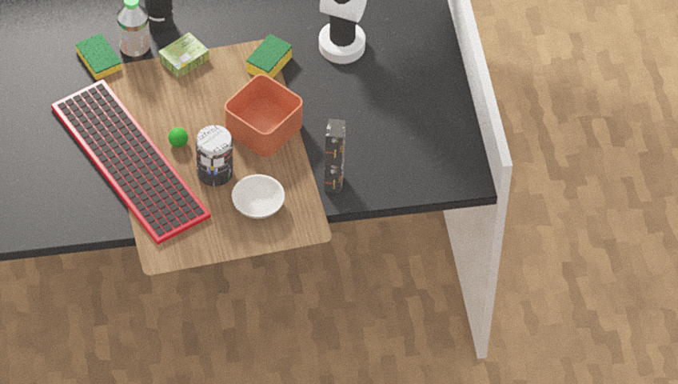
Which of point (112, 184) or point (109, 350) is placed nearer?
point (112, 184)

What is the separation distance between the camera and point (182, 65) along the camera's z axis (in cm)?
496.2

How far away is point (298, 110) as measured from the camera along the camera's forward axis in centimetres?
484.3

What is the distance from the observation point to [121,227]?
473.5 centimetres

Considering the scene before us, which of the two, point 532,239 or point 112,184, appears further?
point 532,239

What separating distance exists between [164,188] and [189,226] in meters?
0.11

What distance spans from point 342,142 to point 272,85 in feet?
0.99

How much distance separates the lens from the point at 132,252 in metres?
5.44

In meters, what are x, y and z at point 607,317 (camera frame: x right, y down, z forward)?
(0.626, 0.292, 5.360)

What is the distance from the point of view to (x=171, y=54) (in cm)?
498.0

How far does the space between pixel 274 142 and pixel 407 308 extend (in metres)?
0.71

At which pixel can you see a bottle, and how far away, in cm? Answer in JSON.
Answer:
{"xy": [133, 30], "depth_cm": 493.1}

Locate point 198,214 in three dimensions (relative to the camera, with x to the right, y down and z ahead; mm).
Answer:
(-289, 45, 4738)

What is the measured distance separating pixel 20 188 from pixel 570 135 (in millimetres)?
1534

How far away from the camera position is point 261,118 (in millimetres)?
4914

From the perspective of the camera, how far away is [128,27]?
4923mm

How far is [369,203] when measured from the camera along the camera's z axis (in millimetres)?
4788

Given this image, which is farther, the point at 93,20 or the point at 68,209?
the point at 93,20

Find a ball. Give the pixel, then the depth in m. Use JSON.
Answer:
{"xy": [177, 137], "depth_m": 4.831}
